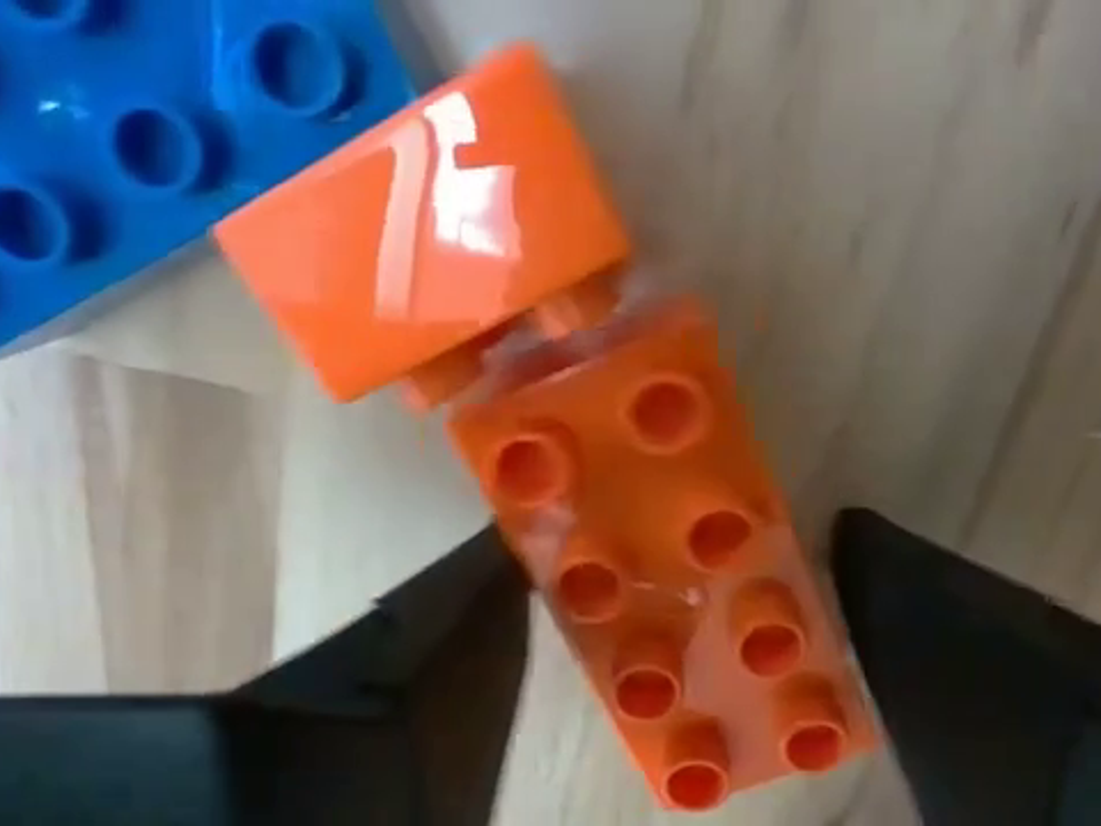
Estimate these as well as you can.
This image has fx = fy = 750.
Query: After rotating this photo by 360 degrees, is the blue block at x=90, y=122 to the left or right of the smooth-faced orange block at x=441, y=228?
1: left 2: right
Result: 1
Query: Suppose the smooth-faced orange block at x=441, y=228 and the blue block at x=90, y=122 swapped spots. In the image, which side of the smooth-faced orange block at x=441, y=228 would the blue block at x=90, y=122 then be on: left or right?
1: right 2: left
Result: 1
